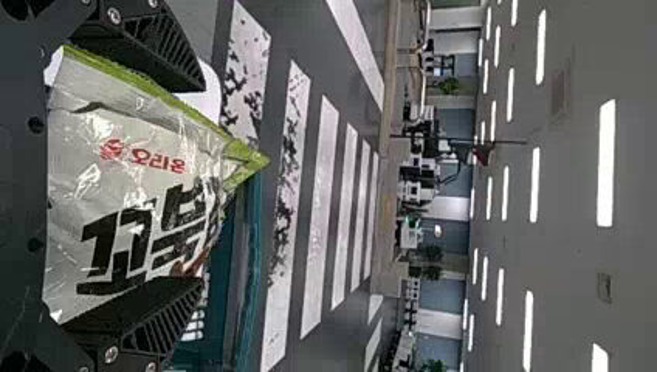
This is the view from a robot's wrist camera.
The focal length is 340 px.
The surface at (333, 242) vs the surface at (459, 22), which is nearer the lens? surface at (333, 242)
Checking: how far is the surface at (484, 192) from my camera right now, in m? 10.48
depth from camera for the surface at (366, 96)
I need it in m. 4.88
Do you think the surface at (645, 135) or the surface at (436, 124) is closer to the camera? surface at (645, 135)
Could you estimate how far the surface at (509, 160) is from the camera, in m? 7.62
